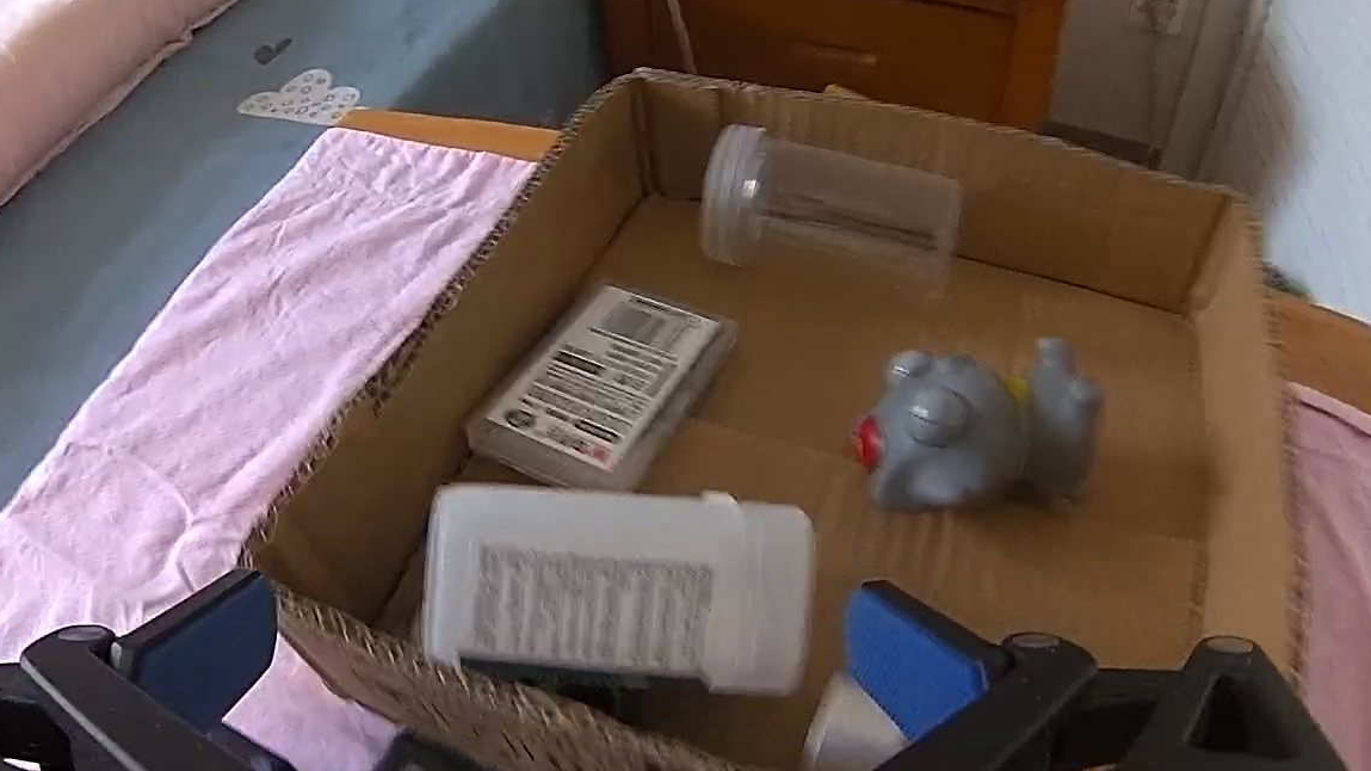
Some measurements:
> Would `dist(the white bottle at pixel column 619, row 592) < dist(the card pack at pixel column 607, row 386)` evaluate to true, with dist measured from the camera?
yes
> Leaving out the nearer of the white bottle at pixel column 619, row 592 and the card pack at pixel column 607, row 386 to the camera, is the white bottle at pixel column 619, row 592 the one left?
no
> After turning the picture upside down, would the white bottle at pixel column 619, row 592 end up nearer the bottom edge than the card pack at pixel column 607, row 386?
no
